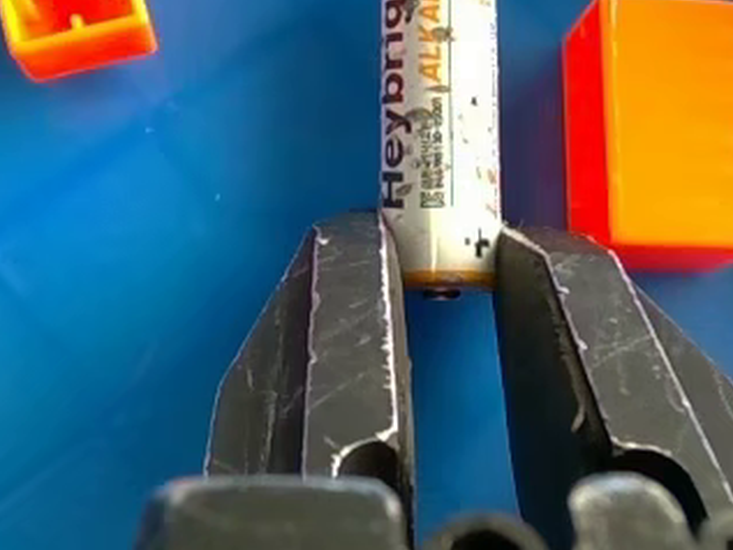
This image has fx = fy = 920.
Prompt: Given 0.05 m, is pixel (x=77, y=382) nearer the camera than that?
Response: No

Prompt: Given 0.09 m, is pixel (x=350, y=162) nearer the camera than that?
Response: No

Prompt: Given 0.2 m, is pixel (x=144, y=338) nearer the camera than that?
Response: Yes

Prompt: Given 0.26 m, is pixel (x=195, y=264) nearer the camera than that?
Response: Yes

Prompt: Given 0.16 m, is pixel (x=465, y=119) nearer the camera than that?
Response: Yes

